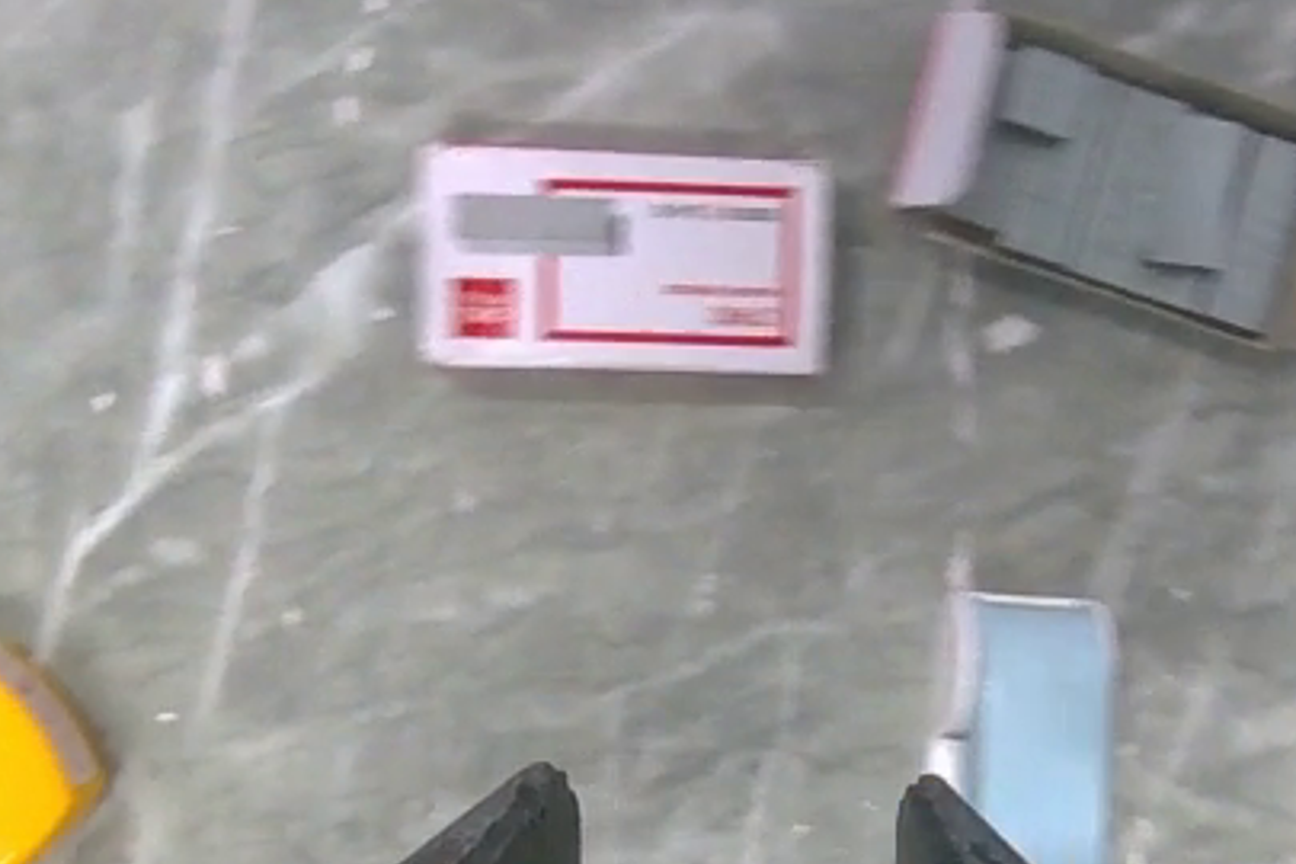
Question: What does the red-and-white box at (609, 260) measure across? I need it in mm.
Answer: 36

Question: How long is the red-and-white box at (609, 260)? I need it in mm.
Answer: 69

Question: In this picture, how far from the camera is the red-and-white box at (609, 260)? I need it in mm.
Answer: 236

